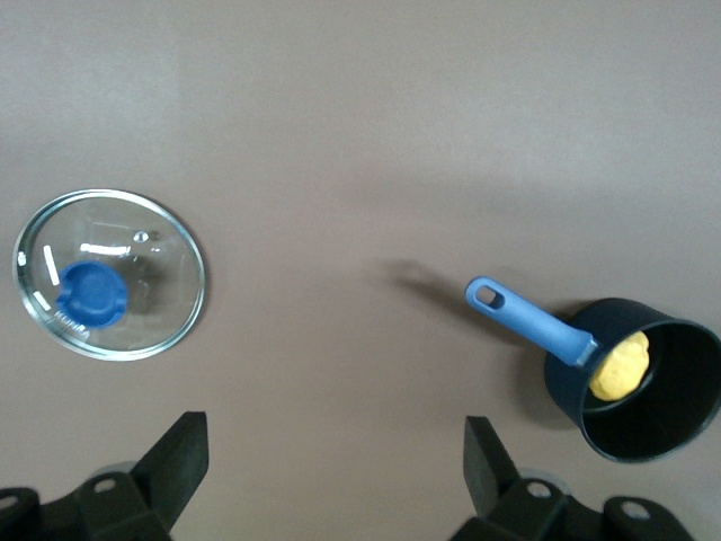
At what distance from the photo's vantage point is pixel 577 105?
1.436 ft

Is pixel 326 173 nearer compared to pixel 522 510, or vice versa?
pixel 522 510

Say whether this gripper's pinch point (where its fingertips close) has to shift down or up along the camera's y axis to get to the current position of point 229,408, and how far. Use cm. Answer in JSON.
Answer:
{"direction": "down", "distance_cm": 8.6}

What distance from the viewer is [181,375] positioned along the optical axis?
1.525 ft

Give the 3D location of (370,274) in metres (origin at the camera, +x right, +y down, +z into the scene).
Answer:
(0.006, -0.001, 0.460)

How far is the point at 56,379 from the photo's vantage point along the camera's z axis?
44.7 centimetres

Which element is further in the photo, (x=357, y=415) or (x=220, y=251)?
(x=357, y=415)

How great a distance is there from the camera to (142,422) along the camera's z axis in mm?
474

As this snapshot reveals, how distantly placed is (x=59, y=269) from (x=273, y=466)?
0.312 metres

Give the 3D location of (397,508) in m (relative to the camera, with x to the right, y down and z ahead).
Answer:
(0.042, 0.300, 0.557)

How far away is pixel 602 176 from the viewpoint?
0.463 metres

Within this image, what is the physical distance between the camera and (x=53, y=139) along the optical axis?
38.4 cm

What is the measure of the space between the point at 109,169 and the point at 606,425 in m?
0.611

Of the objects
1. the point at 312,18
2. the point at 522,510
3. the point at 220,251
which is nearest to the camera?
the point at 522,510

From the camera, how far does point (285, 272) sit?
447mm

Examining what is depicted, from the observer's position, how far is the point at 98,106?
0.381 m

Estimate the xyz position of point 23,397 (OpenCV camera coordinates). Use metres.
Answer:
(-0.353, 0.126, 0.448)

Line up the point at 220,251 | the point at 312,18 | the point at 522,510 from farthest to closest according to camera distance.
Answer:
the point at 220,251 → the point at 312,18 → the point at 522,510

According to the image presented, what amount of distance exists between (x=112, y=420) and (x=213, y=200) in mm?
268

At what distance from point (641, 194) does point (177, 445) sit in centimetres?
52.0

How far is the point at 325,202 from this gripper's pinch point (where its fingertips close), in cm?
30.1

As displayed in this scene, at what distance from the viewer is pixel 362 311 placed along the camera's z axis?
471 mm

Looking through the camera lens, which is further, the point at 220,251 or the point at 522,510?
the point at 220,251

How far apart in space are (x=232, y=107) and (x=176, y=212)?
4.41 inches

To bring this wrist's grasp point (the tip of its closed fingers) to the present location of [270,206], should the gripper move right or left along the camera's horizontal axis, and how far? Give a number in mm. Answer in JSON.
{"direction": "left", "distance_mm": 80}

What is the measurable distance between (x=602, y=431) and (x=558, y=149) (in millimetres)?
334

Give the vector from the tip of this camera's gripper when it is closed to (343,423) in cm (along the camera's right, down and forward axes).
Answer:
(-1.4, 11.0, 34.5)
